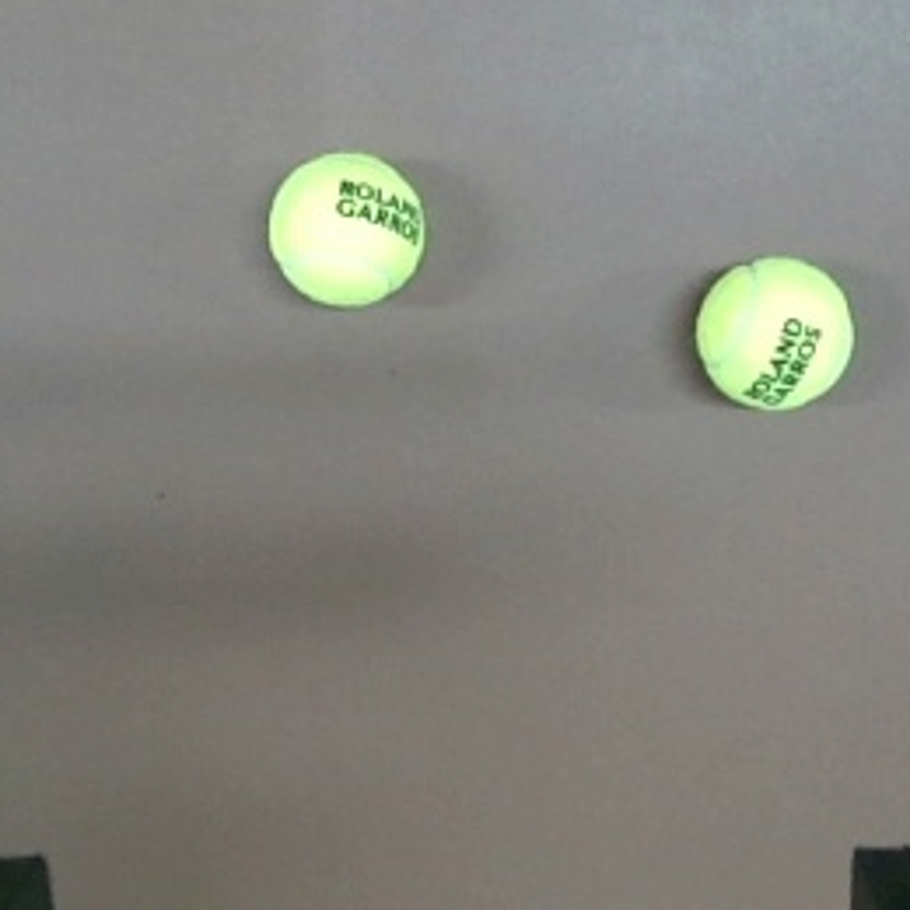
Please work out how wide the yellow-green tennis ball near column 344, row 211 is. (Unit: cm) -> I'd put it at 6.6 centimeters.
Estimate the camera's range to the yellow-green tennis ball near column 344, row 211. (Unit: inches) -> The depth is 22.7 inches.
